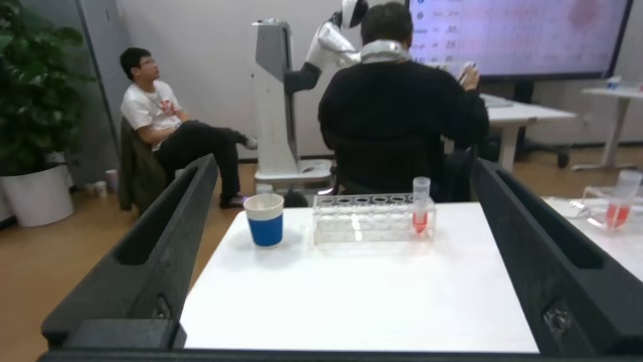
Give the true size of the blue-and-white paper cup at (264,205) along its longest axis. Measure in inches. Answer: Approximately 4.2 in
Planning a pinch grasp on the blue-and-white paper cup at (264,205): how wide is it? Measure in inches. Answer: Approximately 2.5 in
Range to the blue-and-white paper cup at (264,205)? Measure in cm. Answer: Approximately 65.6 cm
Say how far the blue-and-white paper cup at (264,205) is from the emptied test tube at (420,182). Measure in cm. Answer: Approximately 30.7 cm
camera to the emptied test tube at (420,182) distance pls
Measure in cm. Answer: Approximately 61.1 cm
